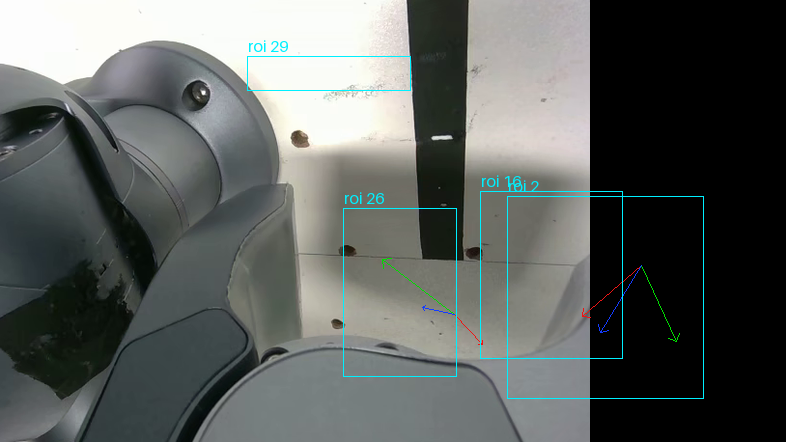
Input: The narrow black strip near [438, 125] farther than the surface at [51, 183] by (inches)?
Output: 2.3 inches.
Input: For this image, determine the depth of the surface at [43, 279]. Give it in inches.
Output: 3.9 inches.
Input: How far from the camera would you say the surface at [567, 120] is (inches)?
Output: 5.6 inches.
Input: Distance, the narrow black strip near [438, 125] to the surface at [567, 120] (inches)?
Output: 1.8 inches.
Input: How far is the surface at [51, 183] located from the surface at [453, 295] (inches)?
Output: 7.7 inches.
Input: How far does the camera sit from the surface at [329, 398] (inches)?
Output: 2.1 inches.
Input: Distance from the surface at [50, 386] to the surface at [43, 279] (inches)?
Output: 1.3 inches.
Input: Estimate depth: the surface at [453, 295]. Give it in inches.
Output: 8.2 inches.
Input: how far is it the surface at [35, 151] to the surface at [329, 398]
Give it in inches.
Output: 3.7 inches.
